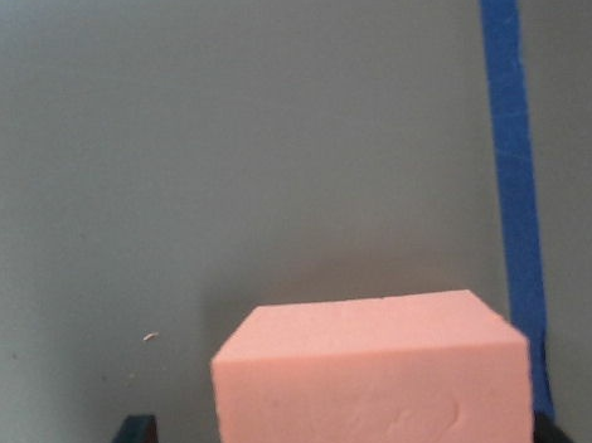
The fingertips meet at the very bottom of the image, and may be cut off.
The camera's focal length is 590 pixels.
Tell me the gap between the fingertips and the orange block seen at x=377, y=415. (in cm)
I'd put it at 4.6 cm.
